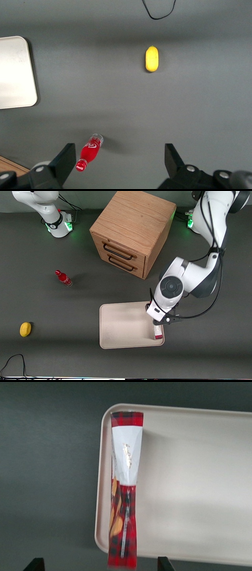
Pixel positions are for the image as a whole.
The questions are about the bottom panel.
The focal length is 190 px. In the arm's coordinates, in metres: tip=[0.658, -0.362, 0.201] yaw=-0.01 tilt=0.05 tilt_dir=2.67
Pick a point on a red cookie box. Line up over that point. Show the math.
Red cookie box: at (125, 490)
Spot straight below the gripper: (108, 522)
Offset right in the picture ≈ 0.024 m
Offset up in the picture ≈ 0.049 m
Picture right, in the arm's axes = (cos(yaw), sin(yaw)) = (cos(-0.01), sin(-0.01)) = (1.000, -0.010)
Picture up, in the arm's axes = (-sin(yaw), cos(yaw)) = (0.010, 1.000)
Move = offset right × picture right + offset up × picture up = 0.024 × (1.000, -0.010) + 0.049 × (0.010, 1.000) = (0.024, 0.049) m
Goal = tip + move = (0.658, -0.362) + (0.024, 0.049) = (0.682, -0.313) m
Distance to move = √(0.024² + 0.049²) = 0.055 m
Lined up before moving (within 0.02 m)? 0.055 ≥ 0.02, so no
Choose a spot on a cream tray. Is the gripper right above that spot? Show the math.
Cream tray: at (201, 475)
Spot straight below the gripper: (108, 522)
Offset right in the picture ≈ 0.158 m
Offset up in the picture ≈ 0.065 m
Picture right, in the arm's axes = (cos(yaw), sin(yaw)) = (cos(-0.01), sin(-0.01)) = (1.000, -0.010)
Picture up, in the arm's axes = (-sin(yaw), cos(yaw)) = (0.010, 1.000)
Move = offset right × picture right + offset up × picture up = 0.158 × (1.000, -0.010) + 0.065 × (0.010, 1.000) = (0.159, 0.063) m
Goal = tip + move = (0.658, -0.362) + (0.159, 0.063) = (0.817, -0.299) m
Distance to move = √(0.159² + 0.063²) = 0.171 m
Lined up (within 0.02 m)? 0.171 ≥ 0.02, so no
